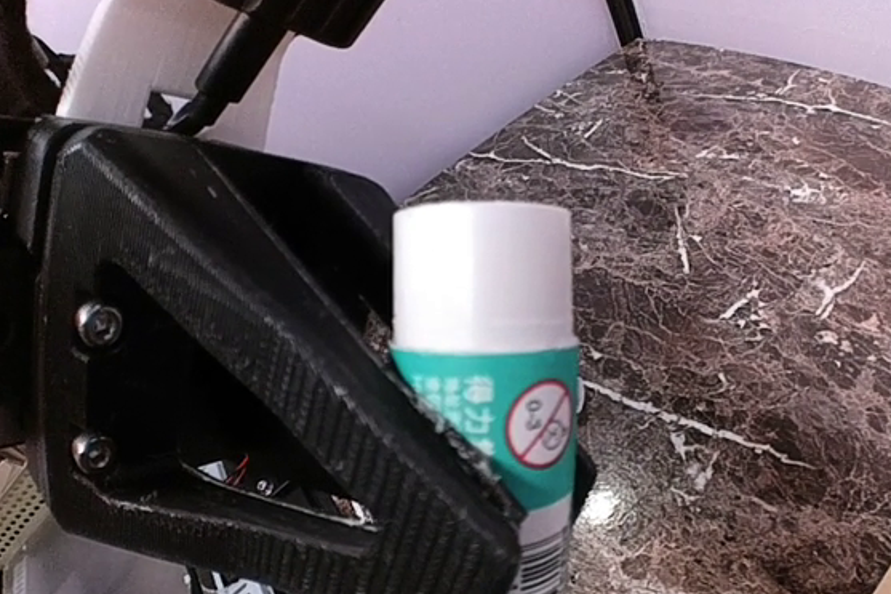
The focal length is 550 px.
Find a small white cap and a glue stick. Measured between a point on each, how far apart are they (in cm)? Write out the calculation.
Small white cap: at (482, 268), depth ≈ 5.7 cm
Glue stick: at (485, 340), depth ≈ 5.7 cm
Gap across the image ≈ 0.7 cm
Depth gap = 5.7 - 5.7 = 0.0 cm
Distance = sqrt(gap across the image^2 + depth gap^2) = sqrt(0.7^2 + 0.0^2) = 0.7 cm
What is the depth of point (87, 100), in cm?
7.7
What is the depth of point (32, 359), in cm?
6.8
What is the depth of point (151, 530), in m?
0.068
